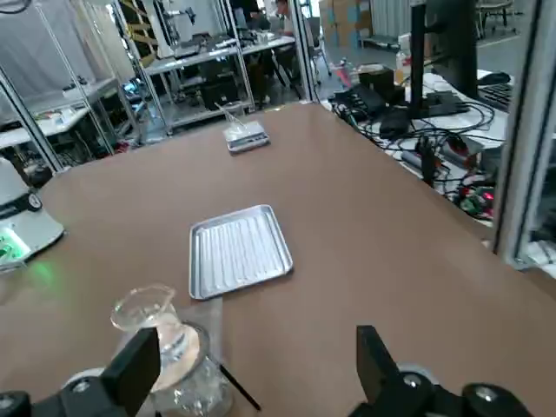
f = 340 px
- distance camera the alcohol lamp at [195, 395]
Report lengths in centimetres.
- 39.9 cm from the camera.
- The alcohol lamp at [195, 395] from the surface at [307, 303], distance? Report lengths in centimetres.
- Close to 22.3 cm.
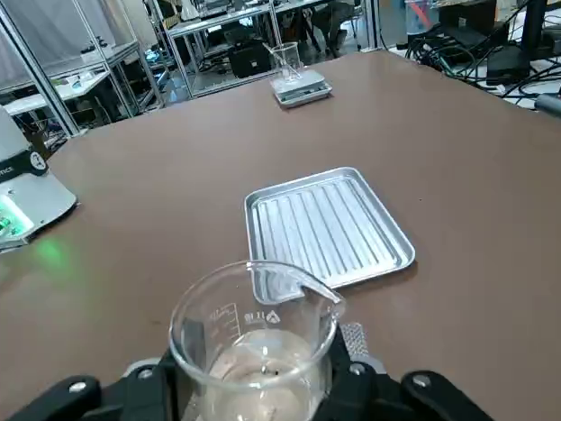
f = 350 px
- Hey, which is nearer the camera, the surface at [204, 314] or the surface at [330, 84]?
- The surface at [204, 314] is in front.
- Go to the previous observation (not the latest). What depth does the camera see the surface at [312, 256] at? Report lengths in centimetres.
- Around 64.5 cm.
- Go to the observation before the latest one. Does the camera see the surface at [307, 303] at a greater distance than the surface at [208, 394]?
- yep
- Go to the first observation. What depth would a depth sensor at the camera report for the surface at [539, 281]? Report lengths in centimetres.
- 49.3 cm from the camera.
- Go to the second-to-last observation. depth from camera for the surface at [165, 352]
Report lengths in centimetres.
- Looks like 36.1 cm.
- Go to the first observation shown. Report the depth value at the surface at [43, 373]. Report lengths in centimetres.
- Its depth is about 54.3 cm.
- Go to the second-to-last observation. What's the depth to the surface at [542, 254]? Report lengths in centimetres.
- Somewhere near 53.3 cm.
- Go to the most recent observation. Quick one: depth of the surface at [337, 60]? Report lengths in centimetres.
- Roughly 126.8 cm.
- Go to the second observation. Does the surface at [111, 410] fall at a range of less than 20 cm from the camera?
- yep
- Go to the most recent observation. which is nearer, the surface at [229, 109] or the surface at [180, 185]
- The surface at [180, 185] is closer.
